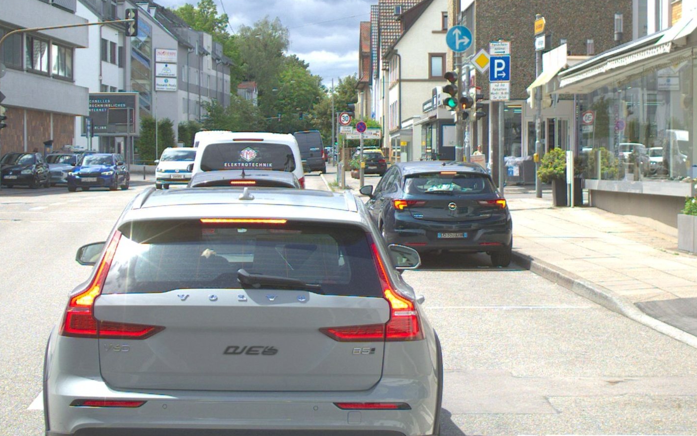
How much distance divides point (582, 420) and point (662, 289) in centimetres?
820

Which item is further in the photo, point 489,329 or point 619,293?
point 619,293

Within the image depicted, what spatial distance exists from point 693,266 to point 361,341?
48.0ft

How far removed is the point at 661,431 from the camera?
10.4 meters

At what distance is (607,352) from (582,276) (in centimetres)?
616

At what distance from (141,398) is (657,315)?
10695mm

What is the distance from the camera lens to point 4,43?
73.0 metres

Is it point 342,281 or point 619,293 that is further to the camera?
point 619,293

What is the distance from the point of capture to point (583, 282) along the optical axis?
2003 cm

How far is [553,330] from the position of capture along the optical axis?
16.1m

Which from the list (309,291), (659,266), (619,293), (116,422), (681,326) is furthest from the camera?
(659,266)

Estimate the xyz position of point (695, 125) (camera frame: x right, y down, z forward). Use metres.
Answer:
(5.88, -1.55, 28.83)

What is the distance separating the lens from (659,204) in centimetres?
2999

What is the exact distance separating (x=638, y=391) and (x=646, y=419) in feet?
4.22

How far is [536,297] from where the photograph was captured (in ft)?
63.8

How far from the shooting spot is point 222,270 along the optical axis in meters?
9.26

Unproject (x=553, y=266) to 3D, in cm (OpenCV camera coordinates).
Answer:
(269, 63, 2231)

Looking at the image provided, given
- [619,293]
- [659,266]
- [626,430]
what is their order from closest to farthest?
[626,430], [619,293], [659,266]

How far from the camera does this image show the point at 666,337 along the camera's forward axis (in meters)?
15.6

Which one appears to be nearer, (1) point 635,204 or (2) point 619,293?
(2) point 619,293

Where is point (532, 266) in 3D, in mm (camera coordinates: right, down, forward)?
(2582, 674, 23752)

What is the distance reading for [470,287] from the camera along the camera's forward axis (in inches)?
810

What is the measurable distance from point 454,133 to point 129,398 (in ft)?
213
